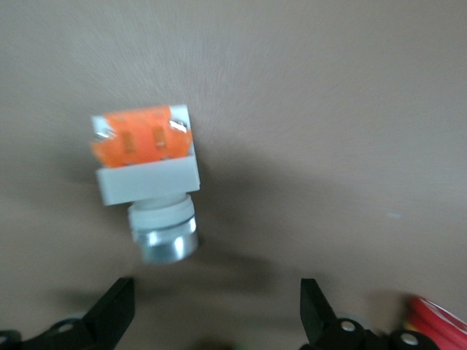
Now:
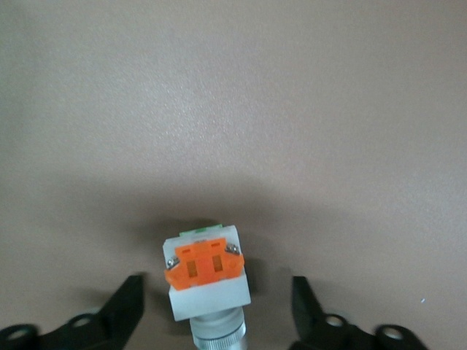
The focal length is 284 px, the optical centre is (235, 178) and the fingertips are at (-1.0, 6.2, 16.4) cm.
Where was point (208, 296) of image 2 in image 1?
[147, 176]
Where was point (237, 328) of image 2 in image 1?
[184, 222]
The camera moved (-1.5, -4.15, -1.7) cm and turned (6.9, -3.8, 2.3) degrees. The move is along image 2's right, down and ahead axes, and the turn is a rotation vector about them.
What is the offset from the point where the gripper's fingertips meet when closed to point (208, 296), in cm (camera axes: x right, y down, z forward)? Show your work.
Same point in image 1: (147, 176)
Lens distortion: small
With the camera's turn undone = (147, 176) rotated by (-6.9, 3.8, -2.3) degrees = (167, 213)
Parallax in y = 213 - 296 = -83 px
Pixels from centre = 213 - 178 = 35 px
Depth = (focal length × move down - pixels from centre × move ahead) / parallax = (284 × (-4.15) - 35 × (-1.7)) / (-83) = (-1178.6 - (-59.5)) / (-83) = -1119.1 / (-83) = 13.5 cm
Right of the camera = (x - centre x) × depth / focal length = (208 - 235) × 13.5 / 284 = -1.3 cm
Down from the camera = (y - centre y) × depth / focal length = (296 - 178) × 13.5 / 284 = 5.6 cm
Offset = (right, down, depth) - fingertips = (-1.3, 5.6, 13.5) - (-1.0, 6.2, 16.4) = (-0.3, -0.6, -2.9) cm
Between the fingers? maybe
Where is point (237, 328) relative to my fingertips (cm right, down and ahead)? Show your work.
Same point in image 1: (184, 222)
Lens distortion: small
With the camera's turn undone = (184, 222) rotated by (-6.9, 3.8, -2.3) degrees = (205, 259)
Parallax in y = 259 - 328 = -69 px
Pixels from centre = 259 - 178 = 81 px
Depth = (focal length × move down - pixels from centre × move ahead) / parallax = (284 × (-4.15) - 81 × (-1.7)) / (-69) = (-1178.6 - (-137.7)) / (-69) = -1040.9 / (-69) = 15.1 cm
Right of the camera = (x - centre x) × depth / focal length = (237 - 235) × 15.1 / 284 = 0.1 cm
Down from the camera = (y - centre y) × depth / focal length = (328 - 178) × 15.1 / 284 = 8.0 cm
Offset = (right, down, depth) - fingertips = (0.1, 8.0, 15.1) - (-1.0, 6.2, 16.4) = (1.1, 1.8, -1.3) cm
Between the fingers? maybe
